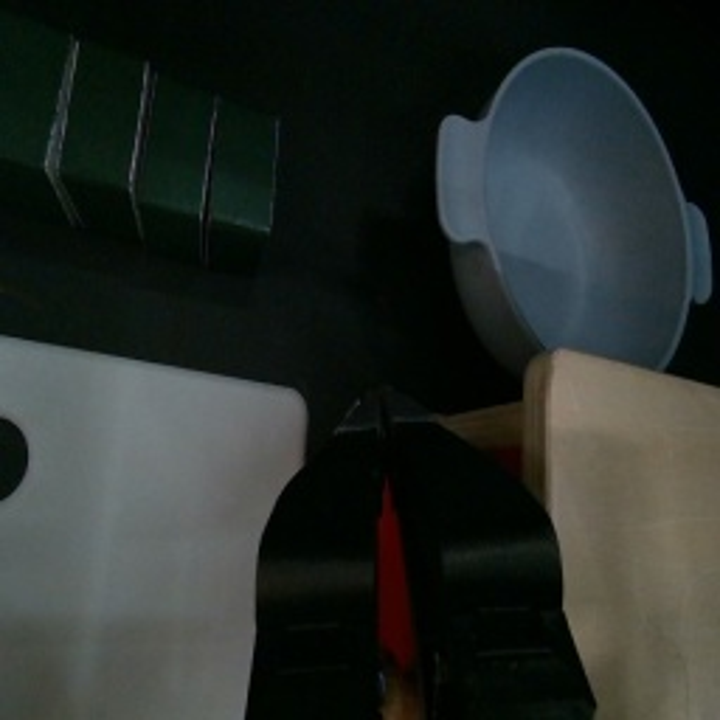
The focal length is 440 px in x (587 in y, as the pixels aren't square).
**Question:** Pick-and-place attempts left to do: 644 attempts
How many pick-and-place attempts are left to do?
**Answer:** 644 attempts

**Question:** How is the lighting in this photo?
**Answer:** Dim and dark

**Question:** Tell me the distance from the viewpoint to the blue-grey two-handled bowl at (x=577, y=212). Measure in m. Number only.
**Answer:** 0.248

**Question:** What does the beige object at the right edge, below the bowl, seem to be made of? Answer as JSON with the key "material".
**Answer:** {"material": "wood"}

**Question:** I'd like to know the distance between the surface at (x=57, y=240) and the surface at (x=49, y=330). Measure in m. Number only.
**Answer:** 0.028

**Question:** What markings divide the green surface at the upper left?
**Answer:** Thin pale lines

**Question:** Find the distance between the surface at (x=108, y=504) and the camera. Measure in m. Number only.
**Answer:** 0.166

